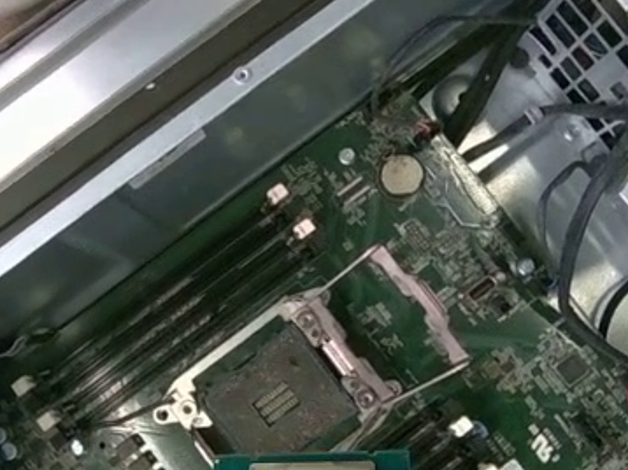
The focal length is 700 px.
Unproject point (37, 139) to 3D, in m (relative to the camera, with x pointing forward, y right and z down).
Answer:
(0.365, -0.147, -0.051)

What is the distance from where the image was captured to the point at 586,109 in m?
0.34

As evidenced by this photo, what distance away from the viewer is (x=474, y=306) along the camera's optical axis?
0.34 meters

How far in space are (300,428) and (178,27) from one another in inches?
8.63

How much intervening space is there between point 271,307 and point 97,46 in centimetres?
17.1

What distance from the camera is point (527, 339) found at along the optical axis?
1.101 ft

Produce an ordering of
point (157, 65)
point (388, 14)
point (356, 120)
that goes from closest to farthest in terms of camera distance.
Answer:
point (388, 14), point (356, 120), point (157, 65)

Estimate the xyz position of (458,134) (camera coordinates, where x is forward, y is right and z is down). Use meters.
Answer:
(0.357, 0.072, -0.050)

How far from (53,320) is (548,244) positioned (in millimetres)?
245

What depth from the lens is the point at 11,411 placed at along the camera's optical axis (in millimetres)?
321

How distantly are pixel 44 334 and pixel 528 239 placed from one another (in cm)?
23.6

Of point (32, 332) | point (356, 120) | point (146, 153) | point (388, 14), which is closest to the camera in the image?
point (146, 153)

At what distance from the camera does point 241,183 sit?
0.33 meters

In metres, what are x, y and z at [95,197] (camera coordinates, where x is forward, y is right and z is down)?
(0.188, -0.060, -0.010)

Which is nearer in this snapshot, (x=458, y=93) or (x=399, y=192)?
(x=399, y=192)

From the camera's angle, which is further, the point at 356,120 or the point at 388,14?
the point at 356,120

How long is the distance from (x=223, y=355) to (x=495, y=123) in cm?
18.2

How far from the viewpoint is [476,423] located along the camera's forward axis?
1.063 ft

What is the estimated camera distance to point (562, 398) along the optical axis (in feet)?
1.09

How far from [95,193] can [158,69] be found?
0.20m

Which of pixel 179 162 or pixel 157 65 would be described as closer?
pixel 179 162

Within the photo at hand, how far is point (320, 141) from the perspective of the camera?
0.34 m

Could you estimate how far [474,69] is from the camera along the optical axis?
1.202ft
